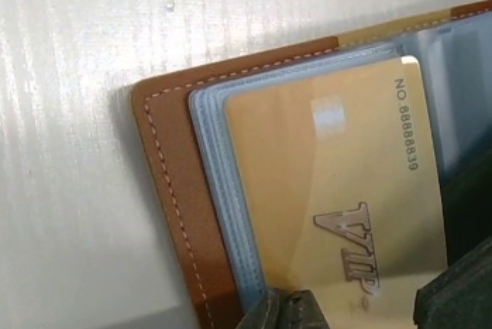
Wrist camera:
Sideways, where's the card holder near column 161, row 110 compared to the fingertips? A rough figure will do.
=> left: 3 cm
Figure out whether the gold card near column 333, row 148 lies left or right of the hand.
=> right
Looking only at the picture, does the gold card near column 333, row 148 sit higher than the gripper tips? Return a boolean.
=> true
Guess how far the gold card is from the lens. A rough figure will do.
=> 15 cm
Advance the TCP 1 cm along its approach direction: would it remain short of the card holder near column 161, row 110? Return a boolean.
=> true
